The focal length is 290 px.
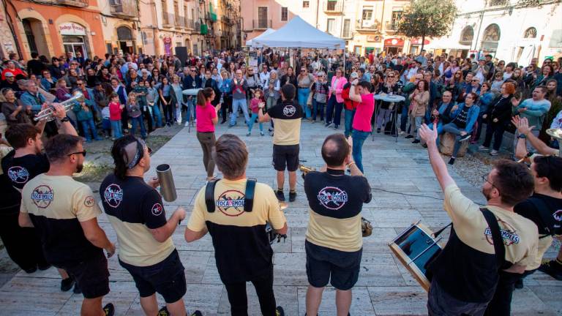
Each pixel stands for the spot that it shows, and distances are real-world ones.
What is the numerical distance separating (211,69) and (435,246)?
10.4m

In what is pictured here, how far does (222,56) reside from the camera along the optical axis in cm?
1891

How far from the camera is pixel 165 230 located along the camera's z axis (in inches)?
79.1

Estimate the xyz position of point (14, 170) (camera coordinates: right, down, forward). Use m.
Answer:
(-2.42, 0.11, 2.63)

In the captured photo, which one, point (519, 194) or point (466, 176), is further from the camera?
point (466, 176)

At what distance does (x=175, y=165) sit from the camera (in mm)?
6305

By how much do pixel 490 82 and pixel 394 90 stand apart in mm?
3830

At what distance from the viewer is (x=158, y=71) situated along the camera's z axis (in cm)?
1029

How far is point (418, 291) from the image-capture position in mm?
3045

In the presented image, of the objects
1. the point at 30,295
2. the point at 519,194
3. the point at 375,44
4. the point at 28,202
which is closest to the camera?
the point at 519,194

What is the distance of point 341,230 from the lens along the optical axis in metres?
2.20

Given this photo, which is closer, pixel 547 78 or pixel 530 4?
pixel 547 78

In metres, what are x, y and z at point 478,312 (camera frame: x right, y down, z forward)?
(1.35, 1.06, 1.98)

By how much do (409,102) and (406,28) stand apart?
765 inches

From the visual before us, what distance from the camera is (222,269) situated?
6.62 feet

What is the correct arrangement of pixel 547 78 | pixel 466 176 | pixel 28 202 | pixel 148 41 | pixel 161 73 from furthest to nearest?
pixel 148 41 > pixel 161 73 > pixel 547 78 > pixel 466 176 > pixel 28 202

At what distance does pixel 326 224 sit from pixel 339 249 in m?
0.22

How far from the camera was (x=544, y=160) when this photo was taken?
232cm

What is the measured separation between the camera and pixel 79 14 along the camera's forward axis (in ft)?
48.2

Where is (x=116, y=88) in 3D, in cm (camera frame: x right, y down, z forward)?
(-449, -189, 792)

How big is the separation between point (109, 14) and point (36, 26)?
15.6 ft

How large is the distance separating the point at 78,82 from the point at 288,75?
5.85 meters

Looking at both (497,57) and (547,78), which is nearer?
(547,78)
